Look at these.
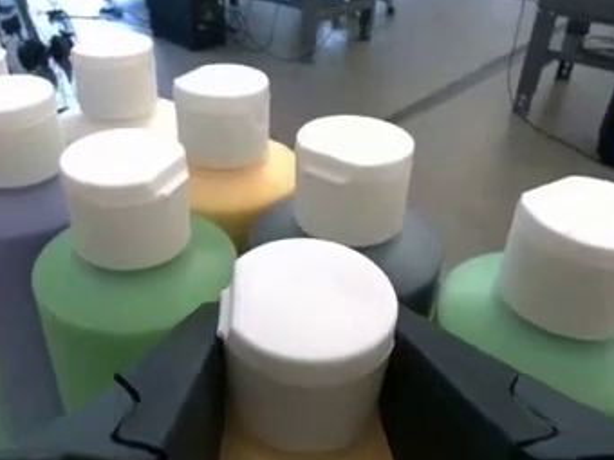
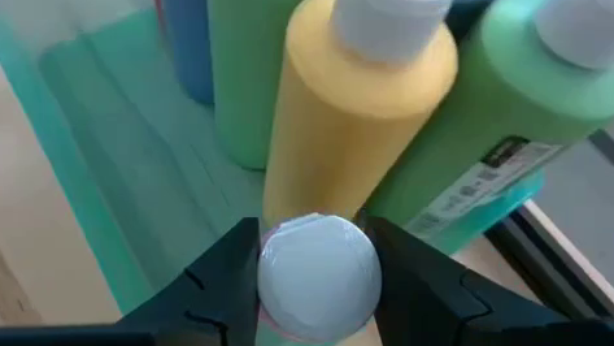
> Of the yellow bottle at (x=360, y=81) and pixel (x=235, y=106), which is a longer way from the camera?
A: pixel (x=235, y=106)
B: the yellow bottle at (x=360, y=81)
A: pixel (x=235, y=106)
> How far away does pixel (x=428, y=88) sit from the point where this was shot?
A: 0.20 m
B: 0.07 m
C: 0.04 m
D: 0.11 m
D: 0.11 m
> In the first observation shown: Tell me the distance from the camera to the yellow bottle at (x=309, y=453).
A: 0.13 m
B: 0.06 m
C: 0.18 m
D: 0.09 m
D: 0.09 m
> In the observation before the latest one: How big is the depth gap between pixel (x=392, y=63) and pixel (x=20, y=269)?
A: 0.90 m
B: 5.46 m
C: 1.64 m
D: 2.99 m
D: 2.99 m
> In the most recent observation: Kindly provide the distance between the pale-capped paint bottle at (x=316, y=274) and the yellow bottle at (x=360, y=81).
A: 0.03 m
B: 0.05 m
B: 0.05 m
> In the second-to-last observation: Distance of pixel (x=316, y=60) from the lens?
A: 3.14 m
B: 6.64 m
A: 3.14 m
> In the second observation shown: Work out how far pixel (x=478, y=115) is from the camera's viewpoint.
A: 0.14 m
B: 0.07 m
A: 0.14 m
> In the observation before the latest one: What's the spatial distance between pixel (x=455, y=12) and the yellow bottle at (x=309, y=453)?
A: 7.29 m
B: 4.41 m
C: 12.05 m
B: 4.41 m
